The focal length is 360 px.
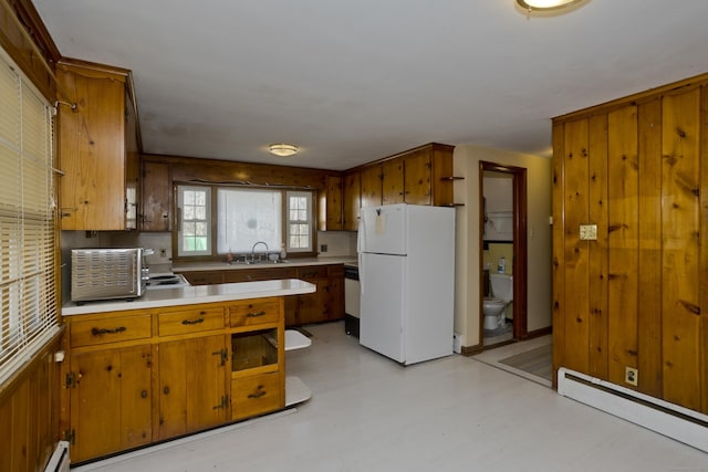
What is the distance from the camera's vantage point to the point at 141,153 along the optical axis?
4.18 metres

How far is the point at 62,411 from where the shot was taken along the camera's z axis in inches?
77.2

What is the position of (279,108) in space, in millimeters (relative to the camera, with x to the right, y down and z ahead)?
(-578, -984, 2822)

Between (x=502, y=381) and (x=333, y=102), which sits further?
(x=502, y=381)

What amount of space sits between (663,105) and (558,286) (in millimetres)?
1470

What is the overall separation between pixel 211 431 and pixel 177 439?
200mm

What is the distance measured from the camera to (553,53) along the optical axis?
1.94 meters

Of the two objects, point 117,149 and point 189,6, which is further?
point 117,149

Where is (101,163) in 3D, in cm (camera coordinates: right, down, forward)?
(-145, -42, 209)

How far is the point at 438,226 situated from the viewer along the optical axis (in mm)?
3727

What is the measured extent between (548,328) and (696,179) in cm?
280

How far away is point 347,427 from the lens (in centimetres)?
244

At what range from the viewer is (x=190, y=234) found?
4.86 meters

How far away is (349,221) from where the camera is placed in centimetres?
551

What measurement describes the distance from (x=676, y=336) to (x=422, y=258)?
193 centimetres

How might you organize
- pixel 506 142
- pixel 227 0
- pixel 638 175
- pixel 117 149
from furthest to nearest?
pixel 506 142 > pixel 638 175 > pixel 117 149 > pixel 227 0

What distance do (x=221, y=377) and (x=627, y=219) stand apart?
2.99m

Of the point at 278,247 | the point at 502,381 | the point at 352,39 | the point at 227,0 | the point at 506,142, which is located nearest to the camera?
the point at 227,0

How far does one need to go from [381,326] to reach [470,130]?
211cm

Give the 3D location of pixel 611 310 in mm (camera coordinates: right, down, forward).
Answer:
(1890, 545, 2682)

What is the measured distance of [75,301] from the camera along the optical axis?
204 centimetres

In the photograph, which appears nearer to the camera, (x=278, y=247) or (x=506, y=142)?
(x=506, y=142)

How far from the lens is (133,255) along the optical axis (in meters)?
2.17
